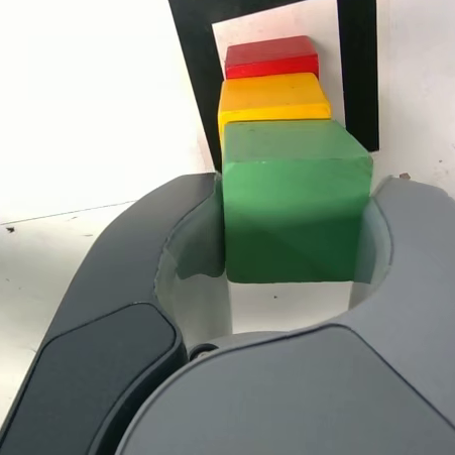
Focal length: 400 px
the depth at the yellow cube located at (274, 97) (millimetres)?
146 millimetres.
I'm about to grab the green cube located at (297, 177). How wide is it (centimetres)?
3.6 centimetres.
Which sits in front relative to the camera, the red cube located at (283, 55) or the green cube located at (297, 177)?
The green cube.
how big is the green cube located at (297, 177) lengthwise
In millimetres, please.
51 millimetres.
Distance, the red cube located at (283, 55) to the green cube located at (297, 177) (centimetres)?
9.3 centimetres.
